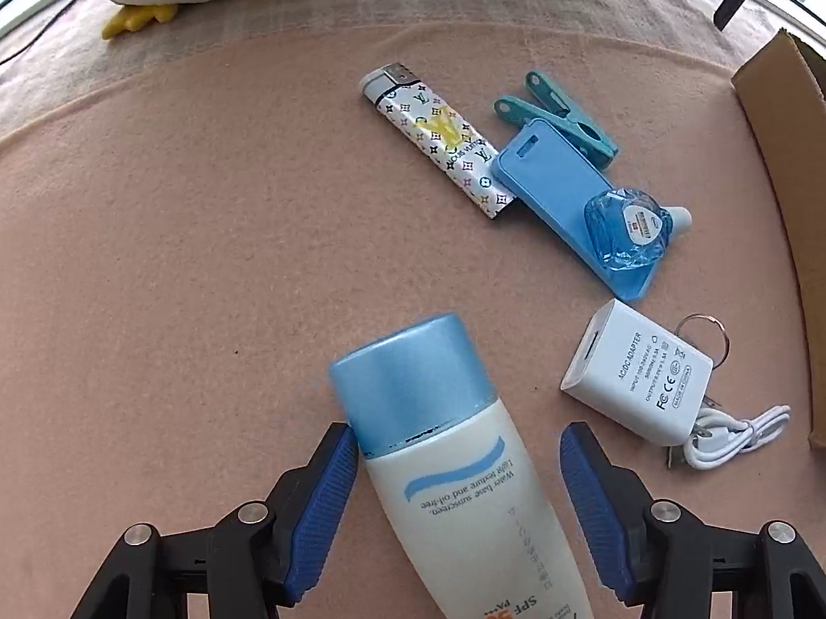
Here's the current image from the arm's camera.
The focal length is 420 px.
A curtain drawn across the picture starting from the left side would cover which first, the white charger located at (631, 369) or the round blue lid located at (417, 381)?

The round blue lid.

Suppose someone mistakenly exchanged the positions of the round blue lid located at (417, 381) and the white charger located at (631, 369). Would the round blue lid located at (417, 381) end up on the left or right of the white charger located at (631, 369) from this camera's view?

Right.

